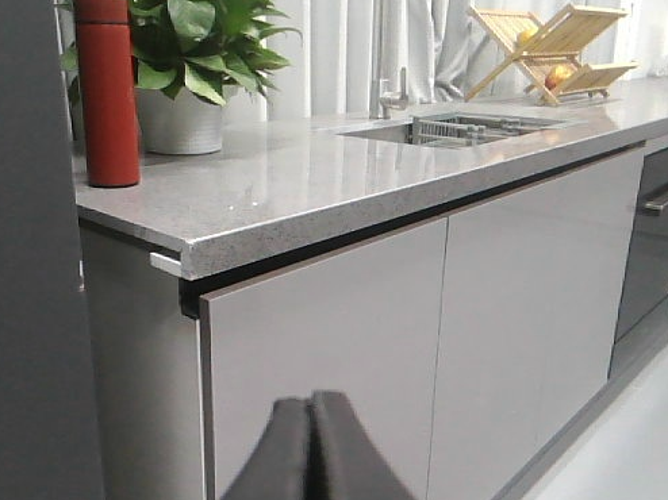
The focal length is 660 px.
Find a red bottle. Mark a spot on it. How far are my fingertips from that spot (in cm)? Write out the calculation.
Where the fingertips would meet: at (316, 435), depth ≈ 11.7 cm
Red bottle: at (107, 91), depth ≈ 83.1 cm
Ahead = object depth - fingertip depth = 83.1 - 11.7 = 71.4 cm
Right of the fingertips ≈ -25.7 cm
Down from the fingertips ≈ -23.8 cm
Straight-line distance = sqrt(ahead^2 + right^2 + down^2) = sqrt(71.4^2 + (-25.7)^2 + (-23.8)^2) = 79.5 cm
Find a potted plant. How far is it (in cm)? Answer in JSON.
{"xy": [184, 53], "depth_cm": 100.9}
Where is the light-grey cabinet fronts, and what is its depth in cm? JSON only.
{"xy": [415, 350], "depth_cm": 102.7}
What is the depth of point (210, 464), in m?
0.761
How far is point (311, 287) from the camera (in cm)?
80.3
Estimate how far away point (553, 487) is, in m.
1.691
